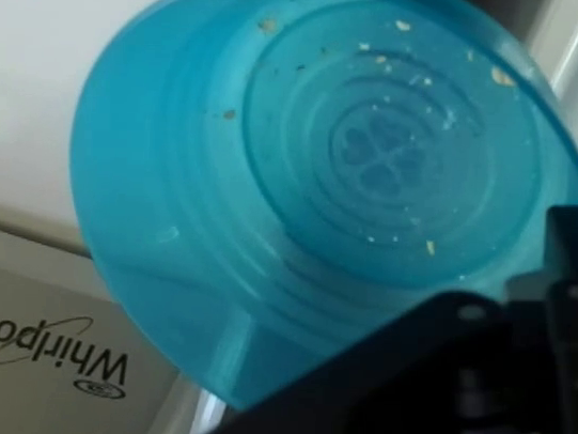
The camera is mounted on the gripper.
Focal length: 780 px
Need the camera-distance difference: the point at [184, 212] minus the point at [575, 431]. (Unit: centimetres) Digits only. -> 11.7
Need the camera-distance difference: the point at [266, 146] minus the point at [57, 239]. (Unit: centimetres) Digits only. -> -14.7
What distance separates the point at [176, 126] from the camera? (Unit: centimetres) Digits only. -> 19.0
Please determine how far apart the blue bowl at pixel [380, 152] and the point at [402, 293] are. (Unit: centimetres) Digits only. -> 4.2
